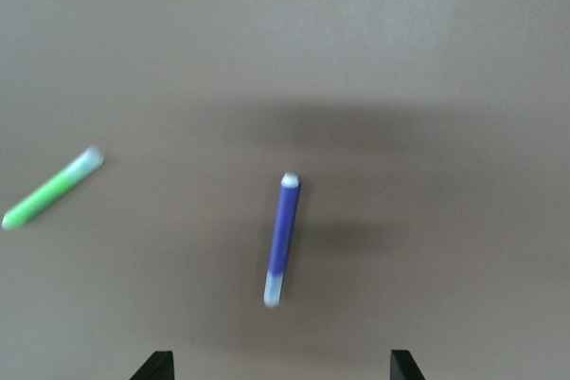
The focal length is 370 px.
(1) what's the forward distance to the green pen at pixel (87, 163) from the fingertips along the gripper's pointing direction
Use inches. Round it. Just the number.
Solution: 7
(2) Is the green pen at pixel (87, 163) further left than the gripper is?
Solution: yes
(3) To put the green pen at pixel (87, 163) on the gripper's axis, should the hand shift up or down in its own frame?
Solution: up
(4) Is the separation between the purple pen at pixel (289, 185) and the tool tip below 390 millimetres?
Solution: yes
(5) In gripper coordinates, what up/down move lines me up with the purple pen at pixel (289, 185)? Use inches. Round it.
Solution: up: 3
